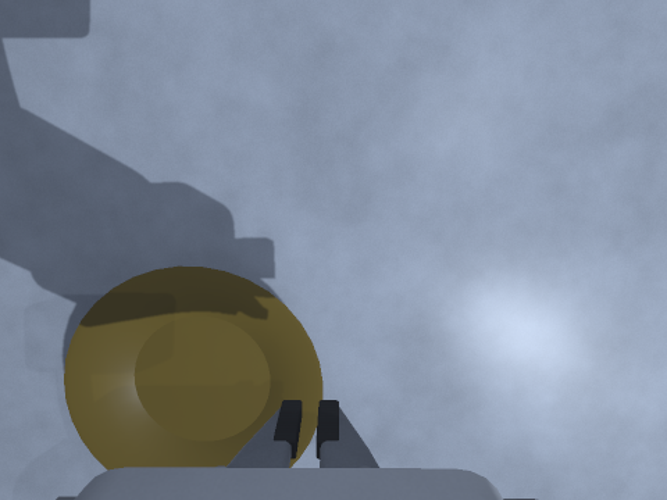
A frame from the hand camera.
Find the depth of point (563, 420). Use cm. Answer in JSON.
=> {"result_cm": 21.0}
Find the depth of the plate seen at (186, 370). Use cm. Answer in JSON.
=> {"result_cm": 19.4}
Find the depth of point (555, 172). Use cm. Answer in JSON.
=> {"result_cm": 18.7}
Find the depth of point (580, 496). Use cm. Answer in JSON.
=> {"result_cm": 21.9}
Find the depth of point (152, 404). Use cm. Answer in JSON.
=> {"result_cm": 19.7}
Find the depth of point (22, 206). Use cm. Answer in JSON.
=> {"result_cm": 18.2}
